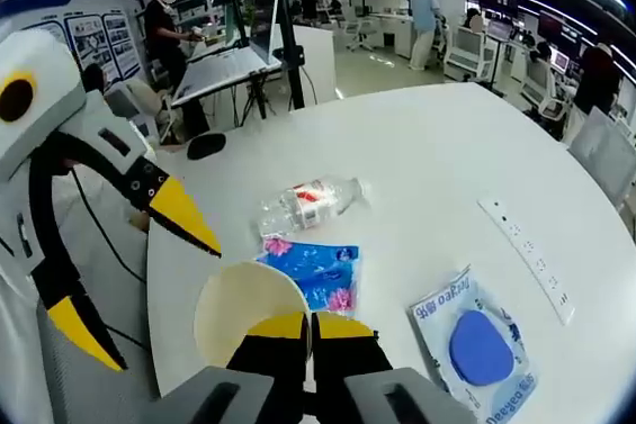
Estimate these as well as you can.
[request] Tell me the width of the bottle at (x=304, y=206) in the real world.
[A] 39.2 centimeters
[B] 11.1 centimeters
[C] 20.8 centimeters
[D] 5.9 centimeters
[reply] D
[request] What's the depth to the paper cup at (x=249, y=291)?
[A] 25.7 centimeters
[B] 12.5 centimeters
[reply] B
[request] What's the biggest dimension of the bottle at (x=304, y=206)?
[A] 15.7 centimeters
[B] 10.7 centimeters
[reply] A
